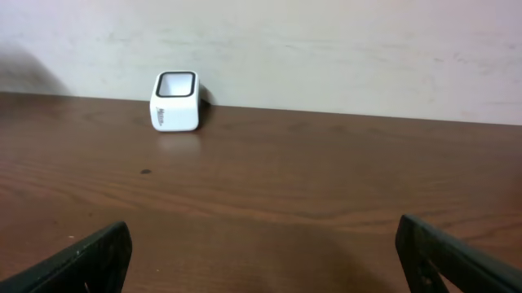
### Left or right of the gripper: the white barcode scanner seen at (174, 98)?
left

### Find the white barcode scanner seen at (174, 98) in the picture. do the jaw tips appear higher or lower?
lower

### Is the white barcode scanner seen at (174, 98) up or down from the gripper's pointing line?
down

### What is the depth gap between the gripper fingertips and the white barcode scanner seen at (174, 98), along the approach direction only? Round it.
40 cm

